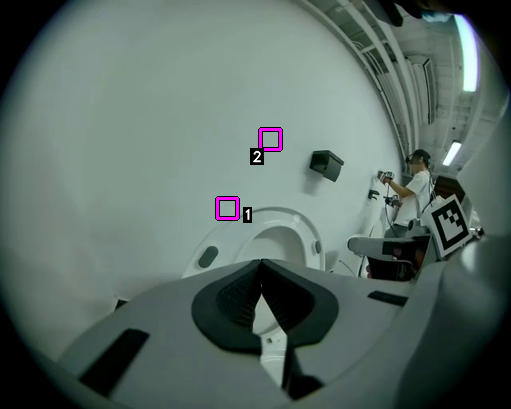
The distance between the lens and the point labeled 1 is 49 cm.
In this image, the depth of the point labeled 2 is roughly 48 cm.
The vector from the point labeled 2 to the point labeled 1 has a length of 34 cm.
